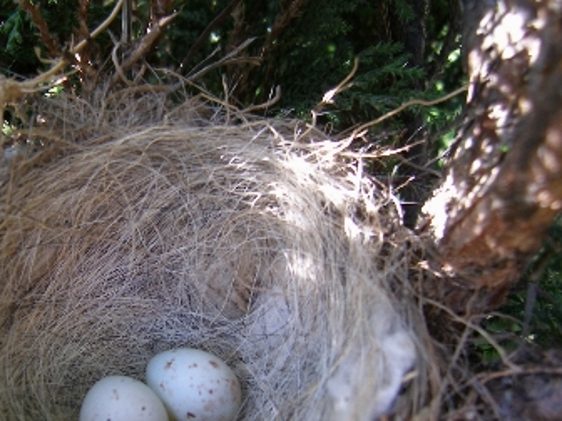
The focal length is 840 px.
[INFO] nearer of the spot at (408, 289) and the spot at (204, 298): The spot at (408, 289)
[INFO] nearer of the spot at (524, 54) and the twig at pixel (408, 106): The spot at (524, 54)
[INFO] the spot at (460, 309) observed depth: 12.9 cm
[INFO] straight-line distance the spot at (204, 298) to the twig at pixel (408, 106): 5.0 cm
